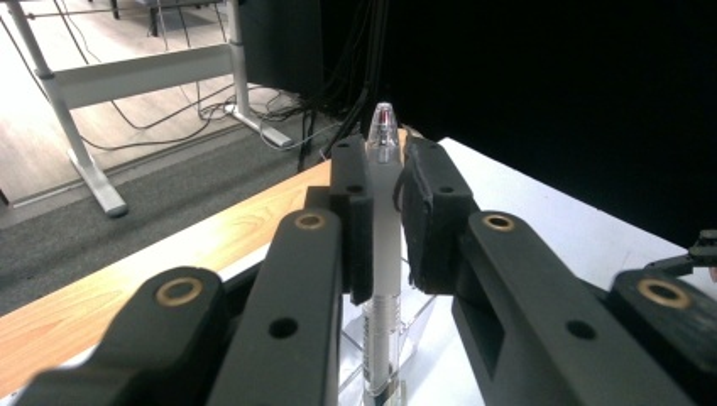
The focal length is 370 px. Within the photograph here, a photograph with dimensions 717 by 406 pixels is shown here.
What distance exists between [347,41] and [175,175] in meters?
0.967

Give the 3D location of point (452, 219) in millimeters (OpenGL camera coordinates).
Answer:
(22, -4, -84)

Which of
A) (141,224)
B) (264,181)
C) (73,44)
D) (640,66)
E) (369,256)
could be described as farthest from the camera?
(73,44)

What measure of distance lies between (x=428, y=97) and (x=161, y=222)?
1.124 m

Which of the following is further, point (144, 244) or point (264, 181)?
point (264, 181)

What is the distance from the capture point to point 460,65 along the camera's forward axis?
1.346m

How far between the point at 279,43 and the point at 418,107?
2.513 feet

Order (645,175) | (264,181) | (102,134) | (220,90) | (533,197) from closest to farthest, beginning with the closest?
1. (533,197)
2. (645,175)
3. (264,181)
4. (102,134)
5. (220,90)

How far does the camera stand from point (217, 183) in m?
1.506

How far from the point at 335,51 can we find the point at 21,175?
138.4 centimetres

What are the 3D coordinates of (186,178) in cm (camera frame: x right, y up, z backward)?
(-70.1, 9.7, -150.7)

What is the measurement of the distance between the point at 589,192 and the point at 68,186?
187.1 centimetres

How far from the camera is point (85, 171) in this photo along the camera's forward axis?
1387 mm

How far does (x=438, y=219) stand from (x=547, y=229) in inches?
17.54

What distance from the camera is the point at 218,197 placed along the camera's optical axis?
1440 mm

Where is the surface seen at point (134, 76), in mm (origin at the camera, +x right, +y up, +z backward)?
(-867, 488, -1416)

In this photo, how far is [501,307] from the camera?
0.207ft

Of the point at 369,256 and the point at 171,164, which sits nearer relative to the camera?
the point at 369,256

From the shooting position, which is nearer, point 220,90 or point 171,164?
point 171,164

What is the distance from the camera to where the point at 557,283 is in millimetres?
62

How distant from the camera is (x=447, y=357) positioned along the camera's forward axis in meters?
0.314

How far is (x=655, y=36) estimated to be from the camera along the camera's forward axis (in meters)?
0.968

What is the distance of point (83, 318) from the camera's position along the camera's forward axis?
1.075ft
